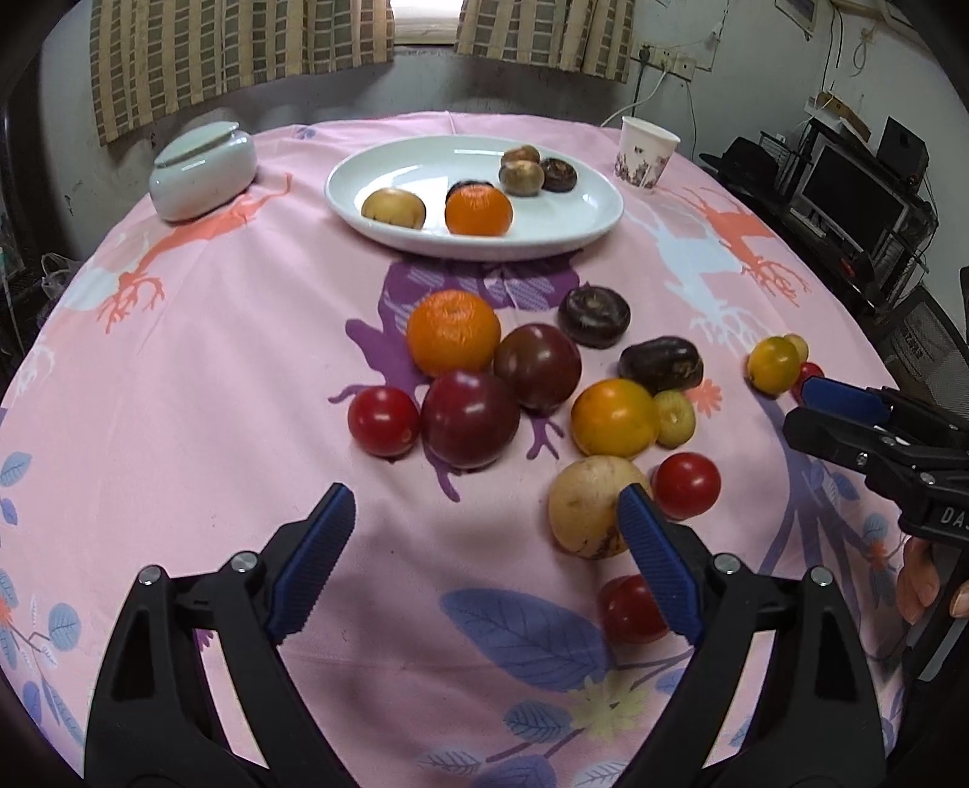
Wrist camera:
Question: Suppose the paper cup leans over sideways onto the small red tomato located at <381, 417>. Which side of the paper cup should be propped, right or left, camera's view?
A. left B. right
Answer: A.

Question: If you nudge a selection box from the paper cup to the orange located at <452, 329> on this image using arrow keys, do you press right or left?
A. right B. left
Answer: B.

